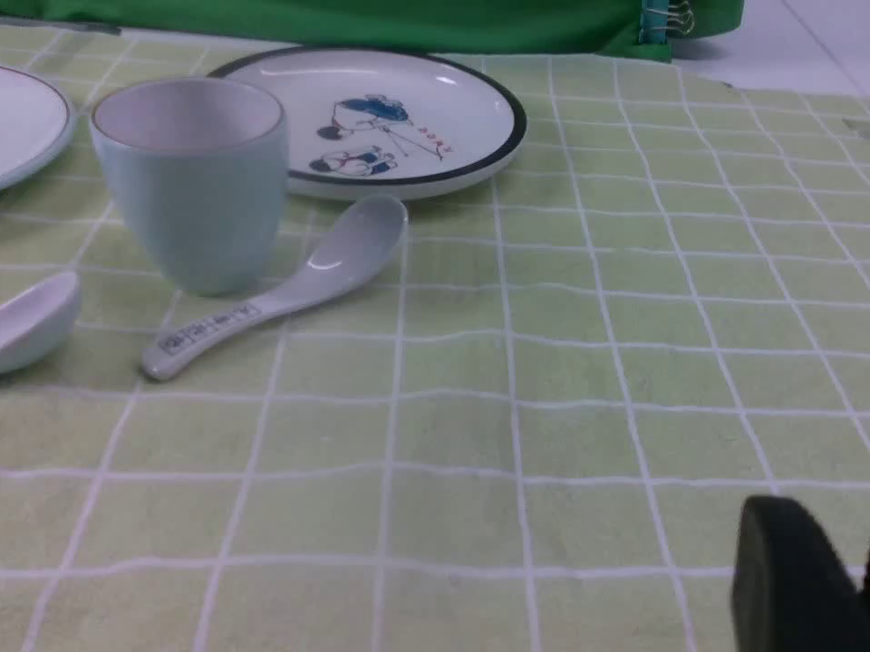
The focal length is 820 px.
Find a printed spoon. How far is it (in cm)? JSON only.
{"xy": [305, 273], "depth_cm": 36.8}
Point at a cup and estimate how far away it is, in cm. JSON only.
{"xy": [189, 191], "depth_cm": 31.0}
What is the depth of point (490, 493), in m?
0.290
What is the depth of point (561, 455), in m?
0.308
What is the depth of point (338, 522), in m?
0.273
